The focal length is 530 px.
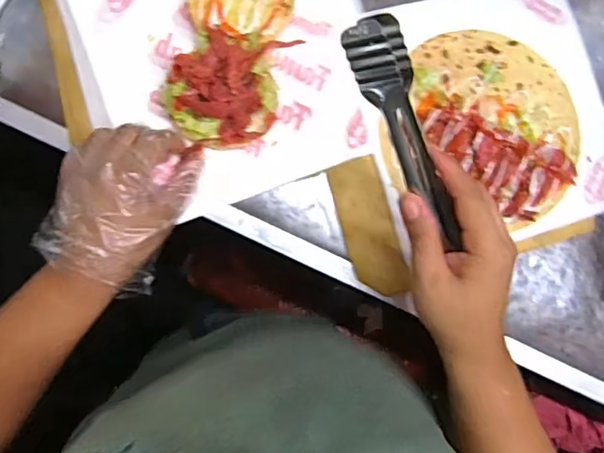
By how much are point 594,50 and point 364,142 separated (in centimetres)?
27.5

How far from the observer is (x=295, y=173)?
0.508m

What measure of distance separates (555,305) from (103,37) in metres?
0.511

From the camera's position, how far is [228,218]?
1.634ft

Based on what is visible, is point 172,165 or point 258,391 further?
point 172,165

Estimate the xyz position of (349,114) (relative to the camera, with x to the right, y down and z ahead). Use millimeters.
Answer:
(46, -111, 502)

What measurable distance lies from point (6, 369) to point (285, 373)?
0.675 feet

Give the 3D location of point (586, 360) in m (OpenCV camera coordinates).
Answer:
(0.275, 0.124, 0.527)

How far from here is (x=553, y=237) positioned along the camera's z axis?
0.521 m

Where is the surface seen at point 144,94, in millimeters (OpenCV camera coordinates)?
(-150, -129, 496)

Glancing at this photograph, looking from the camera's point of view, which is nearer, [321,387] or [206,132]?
[321,387]

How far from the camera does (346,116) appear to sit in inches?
19.77

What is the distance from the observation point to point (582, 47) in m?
0.526

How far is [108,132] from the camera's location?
45.5cm

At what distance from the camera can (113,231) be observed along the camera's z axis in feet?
1.400

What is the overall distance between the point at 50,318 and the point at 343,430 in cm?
24.4

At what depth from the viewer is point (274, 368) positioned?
15.11 inches

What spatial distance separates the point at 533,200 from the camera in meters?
0.509

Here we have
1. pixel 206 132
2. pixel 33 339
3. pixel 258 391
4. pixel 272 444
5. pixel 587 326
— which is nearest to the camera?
pixel 272 444

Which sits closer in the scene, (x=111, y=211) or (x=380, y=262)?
(x=111, y=211)

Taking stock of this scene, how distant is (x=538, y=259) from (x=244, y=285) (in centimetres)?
58.7

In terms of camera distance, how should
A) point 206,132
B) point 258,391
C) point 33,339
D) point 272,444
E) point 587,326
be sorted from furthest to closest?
point 587,326, point 206,132, point 33,339, point 258,391, point 272,444

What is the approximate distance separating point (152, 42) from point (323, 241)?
254 millimetres
